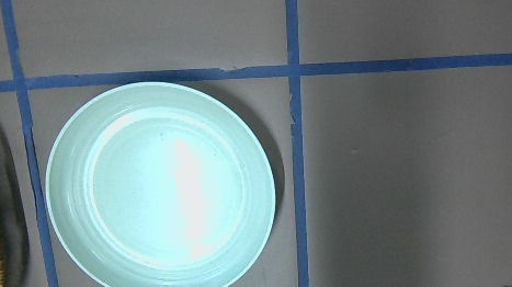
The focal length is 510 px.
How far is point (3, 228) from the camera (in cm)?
47.5
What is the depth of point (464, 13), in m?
0.43
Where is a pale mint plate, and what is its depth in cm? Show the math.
Pixel: (160, 181)
Edge pixels: (46, 191), (274, 191)
Size in pixels = 274 - 46 = 228 px
Real size ≈ 19.8 cm
Distance from the camera = focal length × real size / size in pixels = 510 × 19.8 / 228 = 44.3 cm
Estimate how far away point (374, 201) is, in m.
0.47
